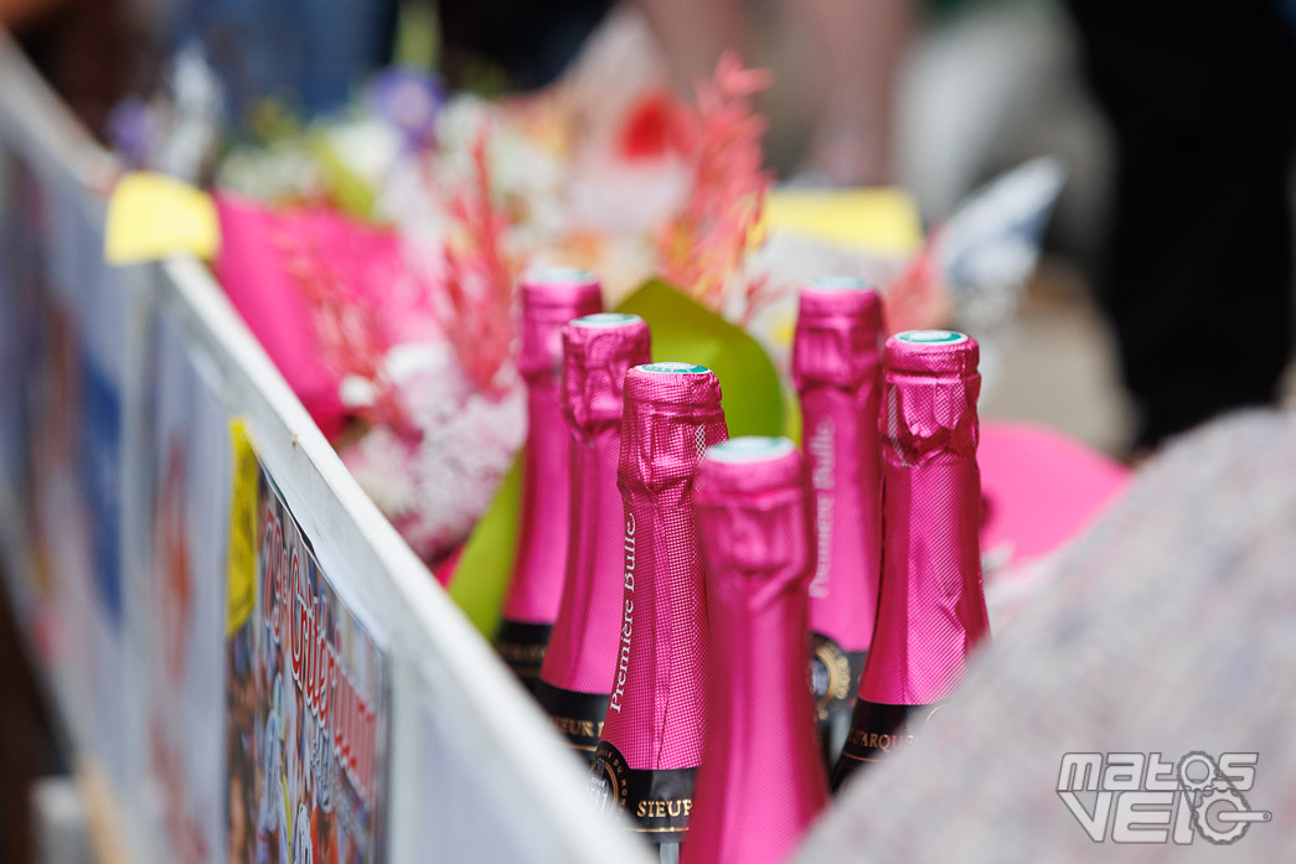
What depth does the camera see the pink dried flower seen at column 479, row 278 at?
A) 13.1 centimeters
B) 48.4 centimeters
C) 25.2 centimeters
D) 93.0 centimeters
D) 93.0 centimeters
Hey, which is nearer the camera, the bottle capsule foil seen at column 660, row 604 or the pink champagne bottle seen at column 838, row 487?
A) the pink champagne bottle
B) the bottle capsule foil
B) the bottle capsule foil
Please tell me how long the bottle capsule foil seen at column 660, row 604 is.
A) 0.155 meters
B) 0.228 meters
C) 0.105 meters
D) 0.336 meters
A) 0.155 meters
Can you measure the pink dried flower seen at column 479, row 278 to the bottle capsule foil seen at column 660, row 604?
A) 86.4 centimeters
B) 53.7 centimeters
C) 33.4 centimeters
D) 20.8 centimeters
C) 33.4 centimeters
